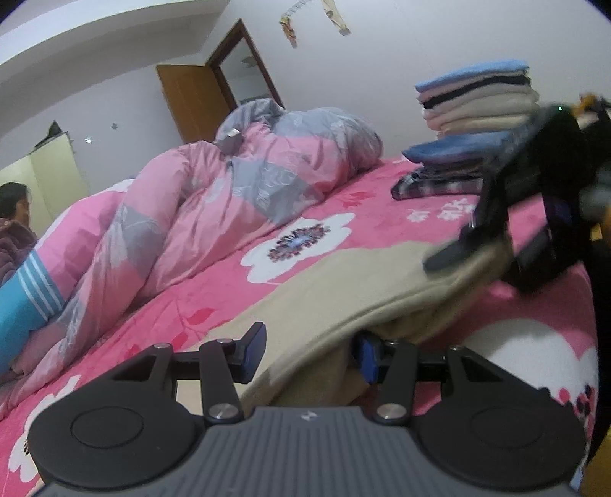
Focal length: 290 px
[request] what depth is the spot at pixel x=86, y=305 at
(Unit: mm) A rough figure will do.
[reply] 456mm.
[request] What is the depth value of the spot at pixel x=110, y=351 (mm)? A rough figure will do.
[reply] 424mm.
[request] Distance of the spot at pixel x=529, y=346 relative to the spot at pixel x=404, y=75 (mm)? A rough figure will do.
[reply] 1703mm.
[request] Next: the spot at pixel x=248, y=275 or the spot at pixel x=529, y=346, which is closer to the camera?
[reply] The spot at pixel x=529, y=346.
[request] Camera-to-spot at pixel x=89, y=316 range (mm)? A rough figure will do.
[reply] 465mm.
